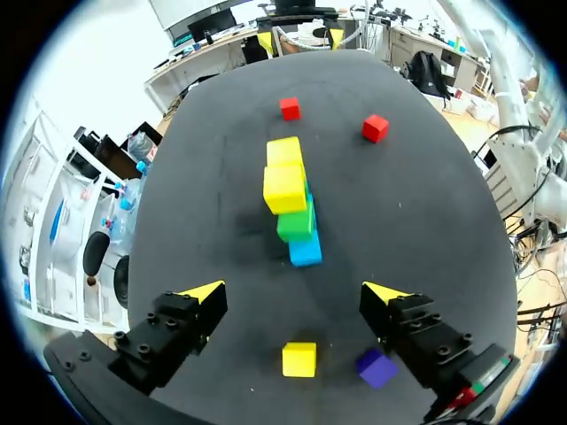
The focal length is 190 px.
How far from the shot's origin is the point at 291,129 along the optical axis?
0.970ft

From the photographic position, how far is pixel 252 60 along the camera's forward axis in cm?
164.5

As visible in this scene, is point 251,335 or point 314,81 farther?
point 314,81

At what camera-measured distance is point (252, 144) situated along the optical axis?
296 mm

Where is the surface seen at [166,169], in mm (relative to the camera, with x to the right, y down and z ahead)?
(-263, -99, 319)

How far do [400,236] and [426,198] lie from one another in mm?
74

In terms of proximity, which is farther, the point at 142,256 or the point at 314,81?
the point at 314,81

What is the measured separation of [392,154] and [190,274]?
34.4 centimetres

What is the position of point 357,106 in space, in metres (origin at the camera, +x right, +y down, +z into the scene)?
(0.126, -0.213, 0.301)

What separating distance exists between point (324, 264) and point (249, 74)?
57.3cm

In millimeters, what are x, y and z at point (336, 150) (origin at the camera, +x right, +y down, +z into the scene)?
(66, -100, 263)

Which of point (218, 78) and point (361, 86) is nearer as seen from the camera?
point (361, 86)

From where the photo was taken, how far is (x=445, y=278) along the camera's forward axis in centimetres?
16.3

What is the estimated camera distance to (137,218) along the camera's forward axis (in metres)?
0.283

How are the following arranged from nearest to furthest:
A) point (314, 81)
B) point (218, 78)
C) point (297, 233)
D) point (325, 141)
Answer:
1. point (297, 233)
2. point (325, 141)
3. point (314, 81)
4. point (218, 78)

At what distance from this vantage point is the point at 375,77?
348 mm

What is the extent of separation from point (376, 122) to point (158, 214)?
0.396 m

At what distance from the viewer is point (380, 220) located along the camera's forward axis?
0.210 m

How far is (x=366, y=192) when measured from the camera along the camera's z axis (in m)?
0.228

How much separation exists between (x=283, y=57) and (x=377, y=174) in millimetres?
579

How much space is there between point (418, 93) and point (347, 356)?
21.52 inches

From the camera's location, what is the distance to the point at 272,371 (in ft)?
0.516

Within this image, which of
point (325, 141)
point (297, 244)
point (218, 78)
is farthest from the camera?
point (218, 78)
